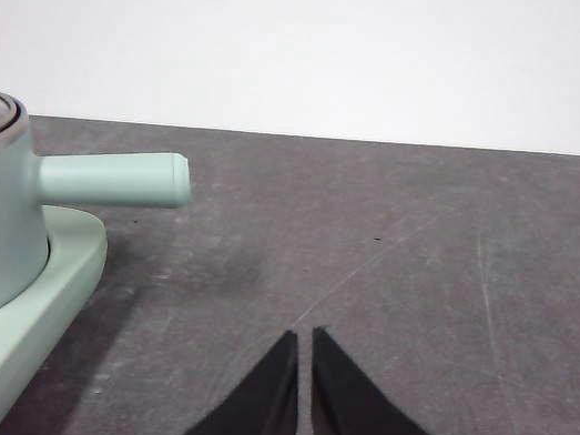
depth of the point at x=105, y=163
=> about 278 mm
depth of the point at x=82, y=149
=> about 629 mm
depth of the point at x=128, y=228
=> about 461 mm
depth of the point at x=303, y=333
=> about 343 mm
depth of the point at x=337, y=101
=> about 710 mm
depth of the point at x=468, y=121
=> about 710 mm
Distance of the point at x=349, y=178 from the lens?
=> about 600 mm
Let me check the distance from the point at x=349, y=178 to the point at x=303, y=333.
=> about 293 mm
